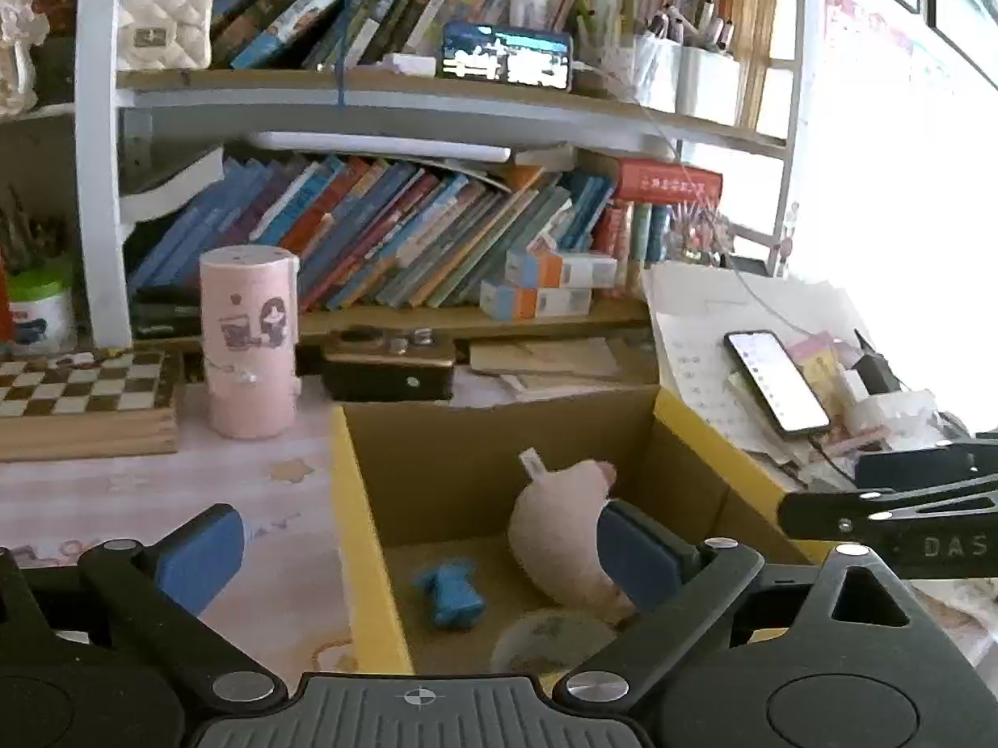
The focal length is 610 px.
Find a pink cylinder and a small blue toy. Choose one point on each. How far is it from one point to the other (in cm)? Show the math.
Pink cylinder: pixel (249, 343), depth ≈ 49.2 cm
Small blue toy: pixel (450, 595), depth ≈ 33.9 cm
Difference in the image plane ≈ 22.3 cm
Depth difference = 49.2 − 33.9 = 15.3 cm
Total distance = √(difference in the image plane² + depth difference²) = √(22.3² + 15.3²) = 27.0 cm
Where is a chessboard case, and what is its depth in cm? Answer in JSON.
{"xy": [41, 405], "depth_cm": 46.0}
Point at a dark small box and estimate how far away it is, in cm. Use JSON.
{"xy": [387, 367], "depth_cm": 58.4}
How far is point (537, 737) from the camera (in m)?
0.05
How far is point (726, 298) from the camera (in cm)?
67.9
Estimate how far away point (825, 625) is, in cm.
6.2
